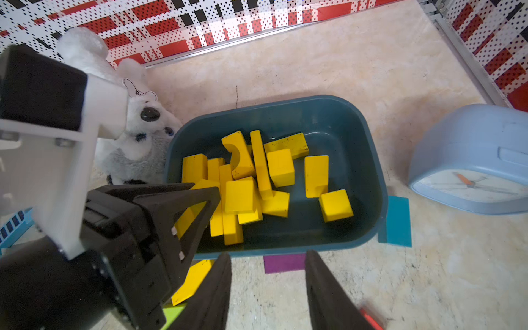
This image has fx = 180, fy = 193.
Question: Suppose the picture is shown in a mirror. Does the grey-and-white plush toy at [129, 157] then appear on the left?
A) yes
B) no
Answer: B

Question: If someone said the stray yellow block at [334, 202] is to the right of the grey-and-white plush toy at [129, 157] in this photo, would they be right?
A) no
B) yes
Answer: B

